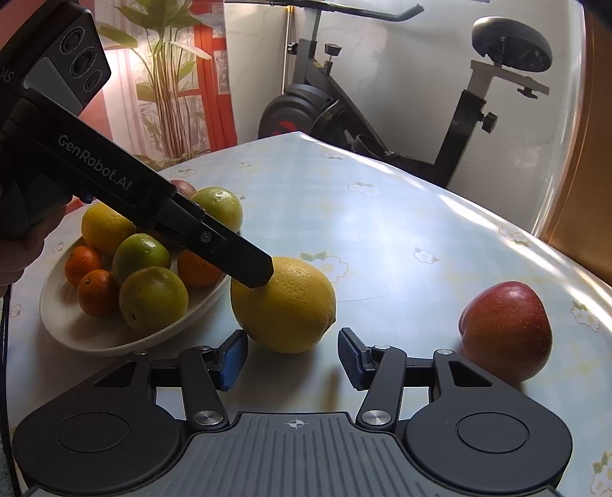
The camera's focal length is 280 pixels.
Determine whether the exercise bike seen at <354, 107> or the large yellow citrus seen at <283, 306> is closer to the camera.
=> The large yellow citrus
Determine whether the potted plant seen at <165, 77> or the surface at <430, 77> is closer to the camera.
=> The potted plant seen at <165, 77>
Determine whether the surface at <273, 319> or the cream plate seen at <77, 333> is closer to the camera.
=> The surface at <273, 319>
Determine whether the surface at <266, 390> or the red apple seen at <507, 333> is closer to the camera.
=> The red apple seen at <507, 333>
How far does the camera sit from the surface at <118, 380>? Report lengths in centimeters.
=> Approximately 6.9 centimeters
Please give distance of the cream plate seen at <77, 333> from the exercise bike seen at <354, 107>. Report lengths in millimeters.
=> Approximately 894 millimeters
